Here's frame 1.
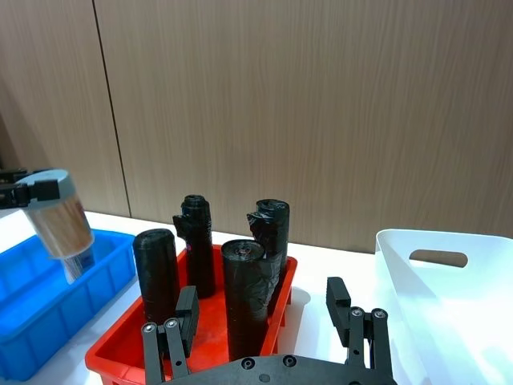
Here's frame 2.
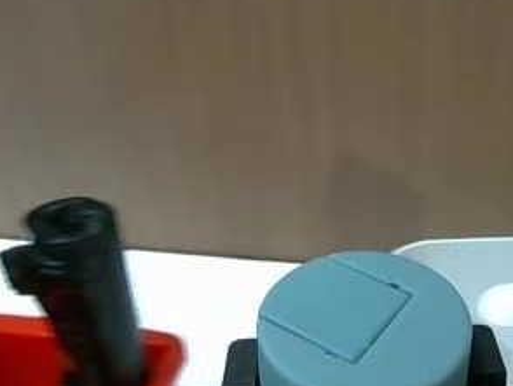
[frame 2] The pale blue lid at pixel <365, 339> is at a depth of 13.9 centimetres.
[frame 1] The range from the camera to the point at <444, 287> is 46.2 centimetres.
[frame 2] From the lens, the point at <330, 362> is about 13.5 centimetres away.
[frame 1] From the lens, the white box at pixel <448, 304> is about 46.2 centimetres away.
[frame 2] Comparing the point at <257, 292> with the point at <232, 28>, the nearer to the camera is the point at <232, 28>.
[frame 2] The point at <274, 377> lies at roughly 13.7 centimetres from the camera.
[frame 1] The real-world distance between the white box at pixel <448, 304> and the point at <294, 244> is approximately 28.6 centimetres.
